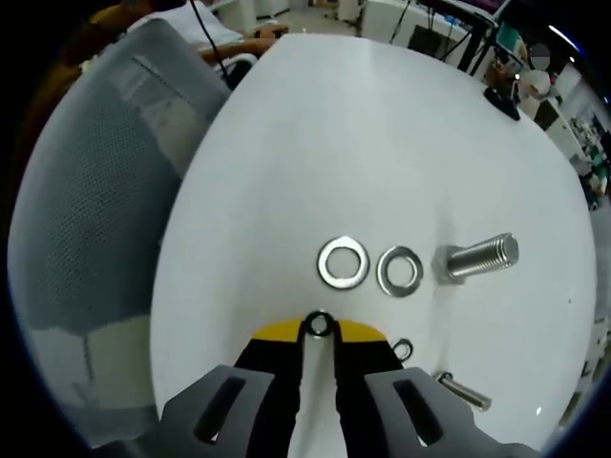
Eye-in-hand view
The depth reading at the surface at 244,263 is 13.3cm.
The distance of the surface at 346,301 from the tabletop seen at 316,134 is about 13.9cm.
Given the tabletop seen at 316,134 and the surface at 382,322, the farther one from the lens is the tabletop seen at 316,134.
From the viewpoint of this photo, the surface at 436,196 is 14.7cm away.
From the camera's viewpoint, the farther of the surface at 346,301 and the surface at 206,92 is the surface at 206,92.
